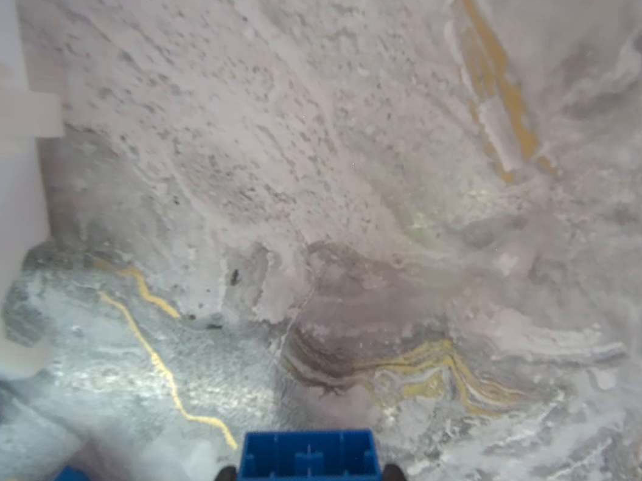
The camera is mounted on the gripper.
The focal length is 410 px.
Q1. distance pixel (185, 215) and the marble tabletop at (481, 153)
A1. Approx. 8.4 cm.

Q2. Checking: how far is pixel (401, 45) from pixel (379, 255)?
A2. Approx. 5.2 cm.

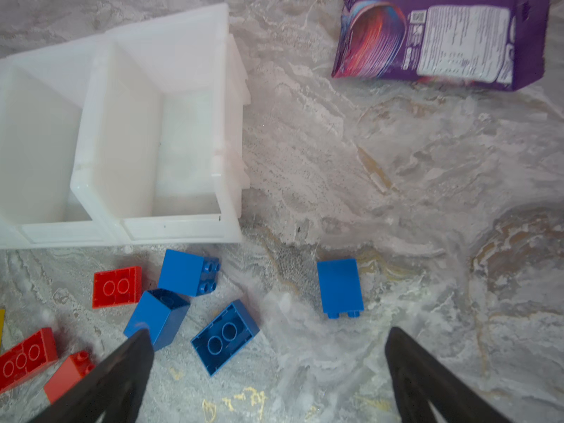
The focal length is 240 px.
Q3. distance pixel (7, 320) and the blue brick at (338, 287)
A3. Approx. 37.0 cm.

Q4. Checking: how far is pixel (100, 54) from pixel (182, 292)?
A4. Approx. 21.2 cm.

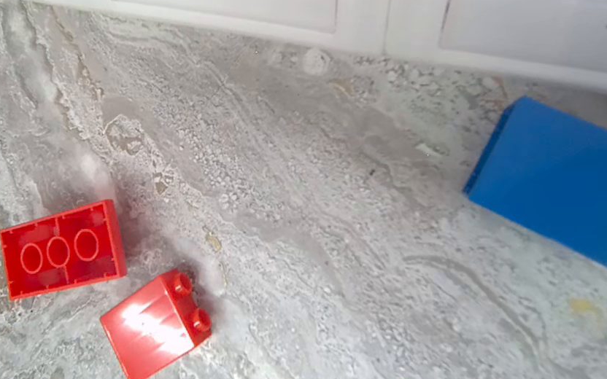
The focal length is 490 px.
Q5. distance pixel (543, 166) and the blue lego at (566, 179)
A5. Approx. 0.6 cm.

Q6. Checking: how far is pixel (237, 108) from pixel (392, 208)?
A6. Approx. 7.3 cm.

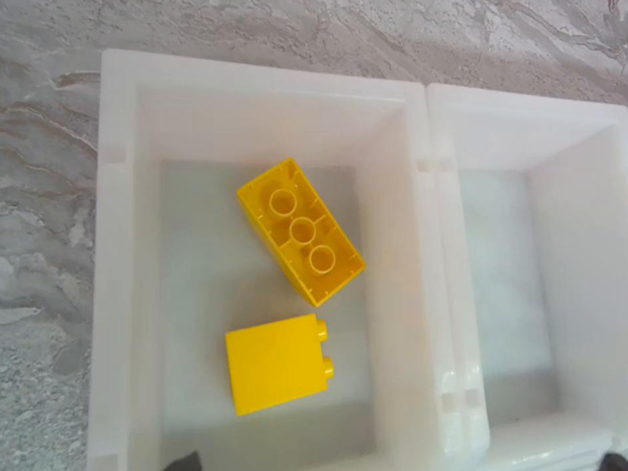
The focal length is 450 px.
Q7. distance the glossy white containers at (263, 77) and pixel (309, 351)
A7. Approx. 10.8 cm.

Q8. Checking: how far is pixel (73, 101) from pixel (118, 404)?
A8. Approx. 15.2 cm.

